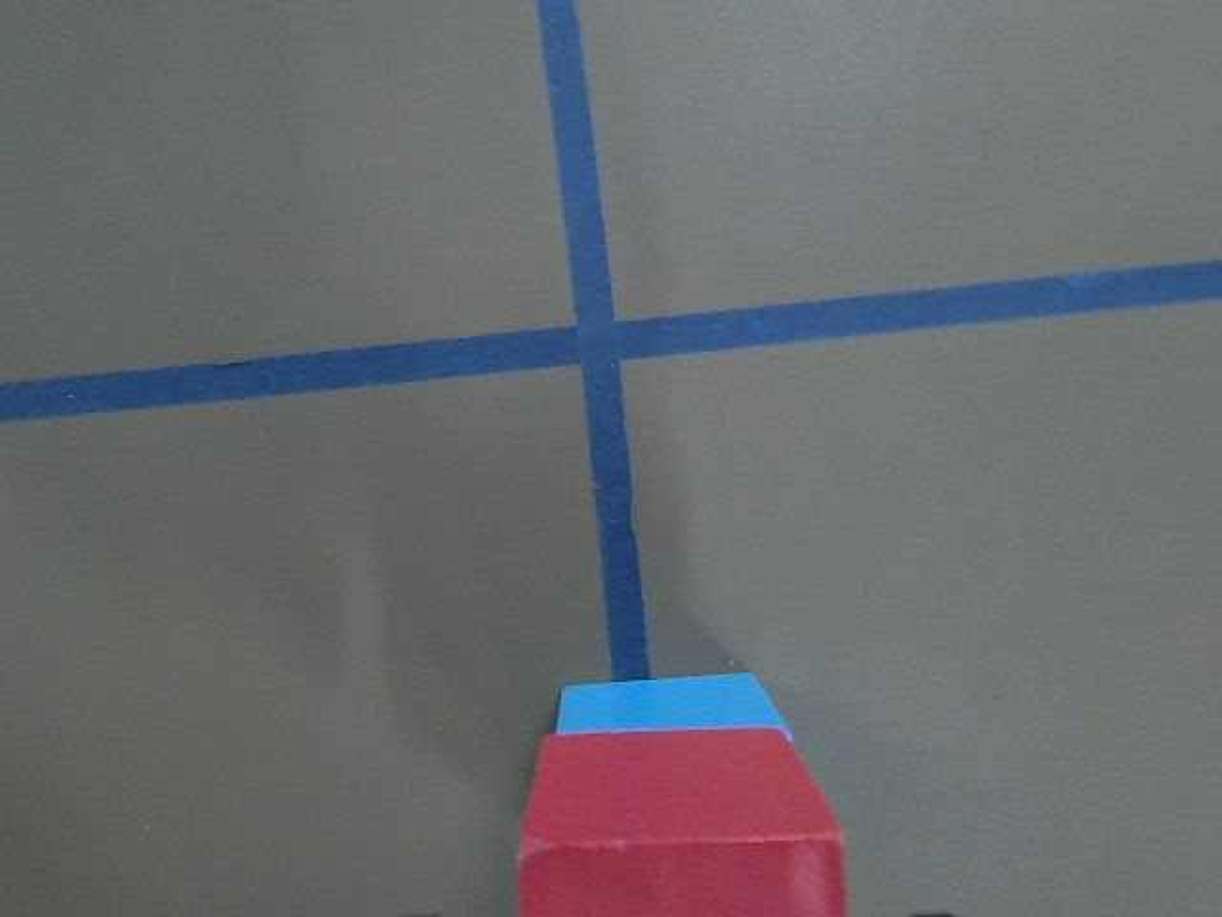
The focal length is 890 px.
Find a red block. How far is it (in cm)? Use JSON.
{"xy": [694, 822], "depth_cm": 14.1}
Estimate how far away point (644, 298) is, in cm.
22.8
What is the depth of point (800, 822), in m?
0.140
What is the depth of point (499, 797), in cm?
23.3
